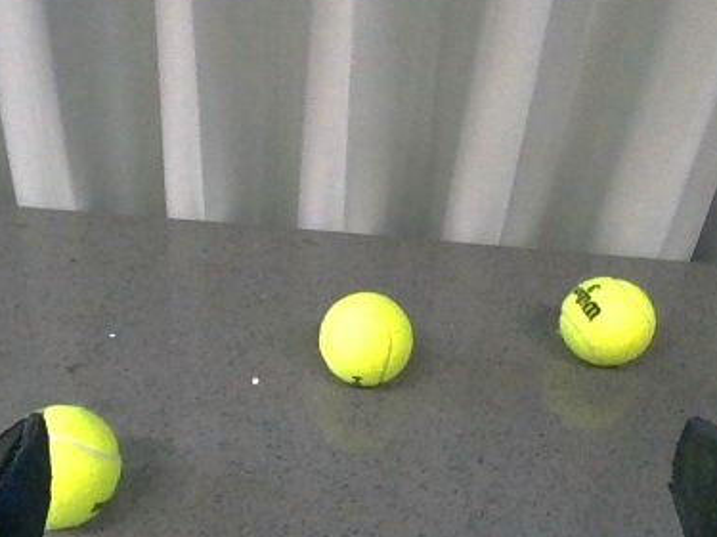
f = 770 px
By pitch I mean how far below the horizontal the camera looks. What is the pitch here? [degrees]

29°.

